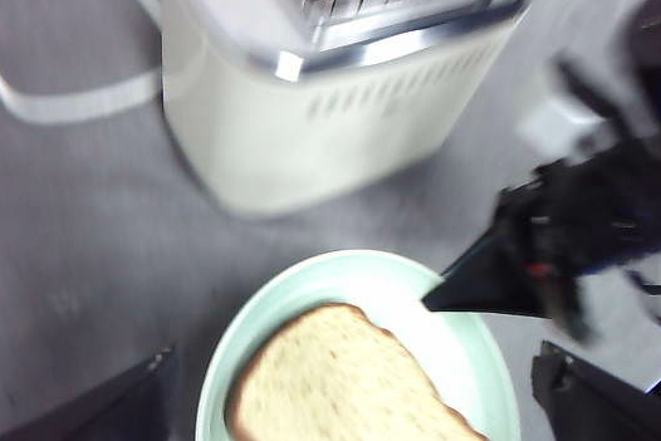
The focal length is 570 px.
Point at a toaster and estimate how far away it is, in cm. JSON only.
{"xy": [318, 76], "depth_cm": 33.9}
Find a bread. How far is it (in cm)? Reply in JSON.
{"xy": [346, 431], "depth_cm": 29.8}
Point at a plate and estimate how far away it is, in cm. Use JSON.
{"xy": [453, 346], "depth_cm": 39.0}
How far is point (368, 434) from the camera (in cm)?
30.0
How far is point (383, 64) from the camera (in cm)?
36.0
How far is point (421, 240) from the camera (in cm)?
51.8
